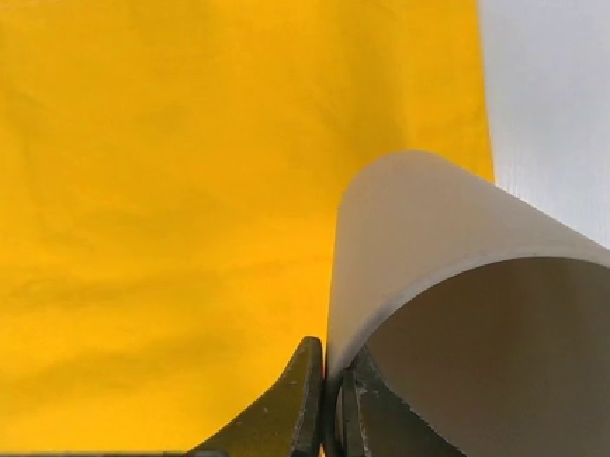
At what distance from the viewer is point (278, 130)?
0.302 metres

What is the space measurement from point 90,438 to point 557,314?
0.951ft

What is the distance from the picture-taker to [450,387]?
19.3 centimetres

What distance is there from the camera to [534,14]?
287 millimetres

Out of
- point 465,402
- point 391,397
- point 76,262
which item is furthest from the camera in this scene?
point 76,262

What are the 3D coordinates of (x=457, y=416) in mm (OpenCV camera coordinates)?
(52, 64, 180)

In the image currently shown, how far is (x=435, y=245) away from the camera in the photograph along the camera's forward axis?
132 millimetres

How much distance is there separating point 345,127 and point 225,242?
9.2cm

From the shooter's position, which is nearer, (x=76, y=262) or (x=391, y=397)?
(x=391, y=397)

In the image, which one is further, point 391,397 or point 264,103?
point 264,103

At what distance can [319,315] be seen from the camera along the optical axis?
1.048 feet

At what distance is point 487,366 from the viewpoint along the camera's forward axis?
19.7 cm

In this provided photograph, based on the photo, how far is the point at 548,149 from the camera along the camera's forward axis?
0.298 m

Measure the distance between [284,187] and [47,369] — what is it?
180 mm

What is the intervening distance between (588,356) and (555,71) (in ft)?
0.598

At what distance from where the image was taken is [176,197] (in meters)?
0.311

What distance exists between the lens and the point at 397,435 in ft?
0.263

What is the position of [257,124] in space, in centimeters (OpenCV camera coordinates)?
(-2.4, -5.5, 30.2)

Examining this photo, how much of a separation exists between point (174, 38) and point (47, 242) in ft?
0.436

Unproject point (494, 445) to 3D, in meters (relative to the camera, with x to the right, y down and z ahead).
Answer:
(0.060, 0.069, 0.167)

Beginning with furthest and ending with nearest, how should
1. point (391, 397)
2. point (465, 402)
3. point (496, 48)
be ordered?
point (496, 48), point (465, 402), point (391, 397)

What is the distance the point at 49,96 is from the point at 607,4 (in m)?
0.297

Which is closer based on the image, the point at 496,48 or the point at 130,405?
the point at 496,48
